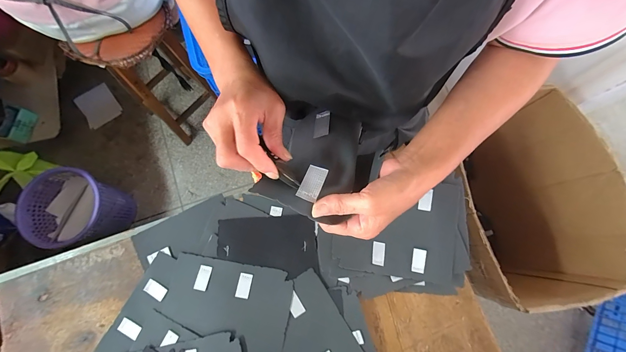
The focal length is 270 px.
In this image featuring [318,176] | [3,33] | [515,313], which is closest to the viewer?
[318,176]

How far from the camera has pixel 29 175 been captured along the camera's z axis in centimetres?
116.7

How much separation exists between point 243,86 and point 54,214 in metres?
1.321

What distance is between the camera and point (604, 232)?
2.395ft

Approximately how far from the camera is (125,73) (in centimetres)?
86.2

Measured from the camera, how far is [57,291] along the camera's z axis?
453mm

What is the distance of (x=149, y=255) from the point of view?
45.4cm

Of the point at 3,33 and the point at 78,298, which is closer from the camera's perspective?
the point at 78,298

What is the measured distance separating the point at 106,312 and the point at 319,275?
0.354m

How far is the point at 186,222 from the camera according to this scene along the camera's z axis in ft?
1.538

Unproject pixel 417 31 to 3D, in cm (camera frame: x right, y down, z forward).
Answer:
(7.0, -9.7, 18.0)

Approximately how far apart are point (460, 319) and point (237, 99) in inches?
18.78

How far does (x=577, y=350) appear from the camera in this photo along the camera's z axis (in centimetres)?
119.5

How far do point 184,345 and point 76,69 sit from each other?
1466 millimetres

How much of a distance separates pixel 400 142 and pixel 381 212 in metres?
0.252

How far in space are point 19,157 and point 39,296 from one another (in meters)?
1.122

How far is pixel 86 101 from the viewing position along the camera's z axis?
134.0 cm

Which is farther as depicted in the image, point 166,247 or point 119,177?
point 119,177

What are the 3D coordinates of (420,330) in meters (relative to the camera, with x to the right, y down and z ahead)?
(0.173, 0.250, 0.436)

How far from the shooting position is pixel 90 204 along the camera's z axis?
105.7 centimetres

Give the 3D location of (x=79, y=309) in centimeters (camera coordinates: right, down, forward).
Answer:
(-38.4, 22.0, 44.4)

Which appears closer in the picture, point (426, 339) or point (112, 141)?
point (426, 339)

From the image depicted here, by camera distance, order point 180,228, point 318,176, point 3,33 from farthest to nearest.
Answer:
point 3,33, point 180,228, point 318,176
